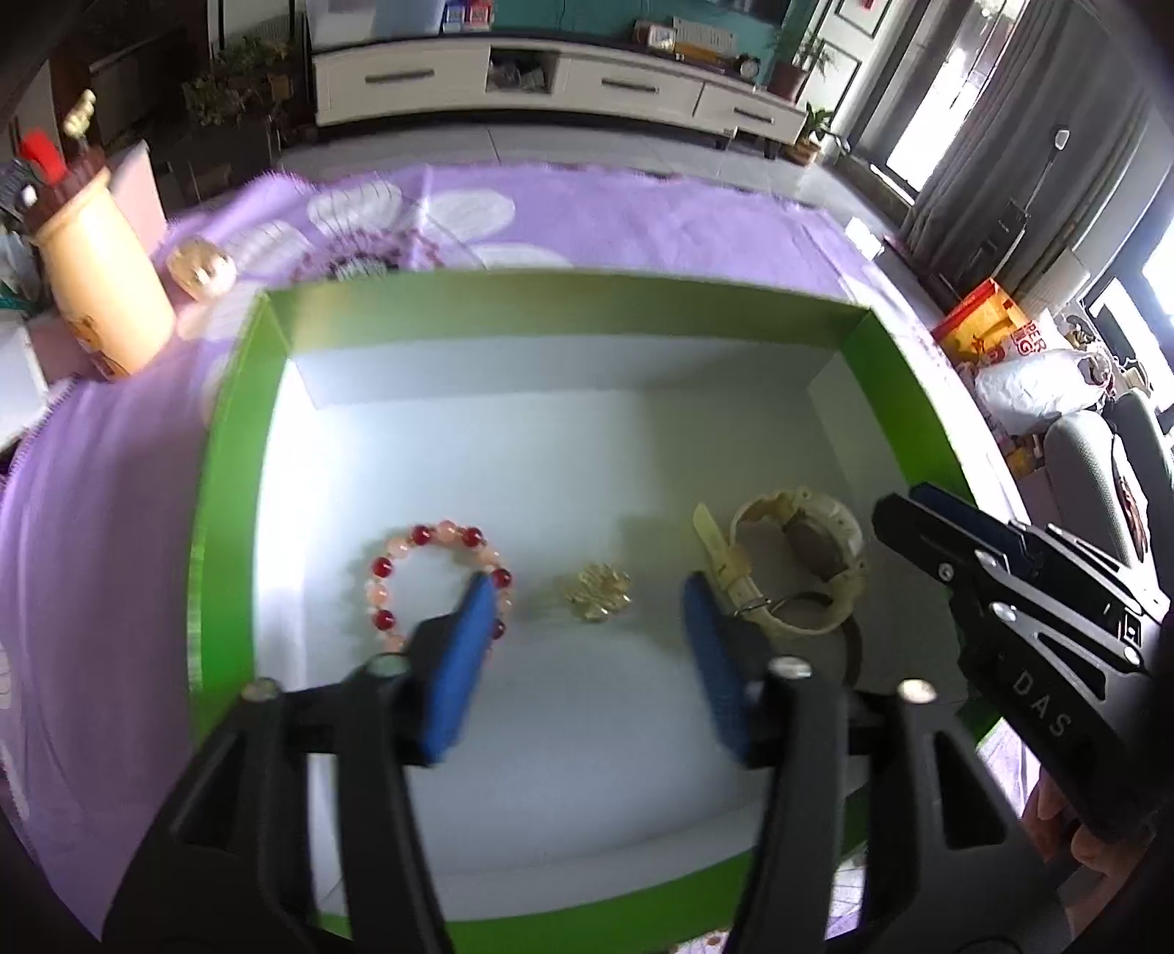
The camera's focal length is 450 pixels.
[request] Give me the depth of the small gold brooch. (in cm) Format: JSON
[reply] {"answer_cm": 15.9}
[request] Teleop here, how wide is the small gold brooch so I can set the jaws? (in cm) Format: JSON
[reply] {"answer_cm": 2.4}
[request] Which is closer: the cream wristwatch, the green box? Format: JSON
[reply] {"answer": "green box"}
[request] How far is it from the small gold brooch seen at [599, 591] over to the cream wristwatch seen at [799, 569]? (in cm) Format: JSON
[reply] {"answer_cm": 10.0}
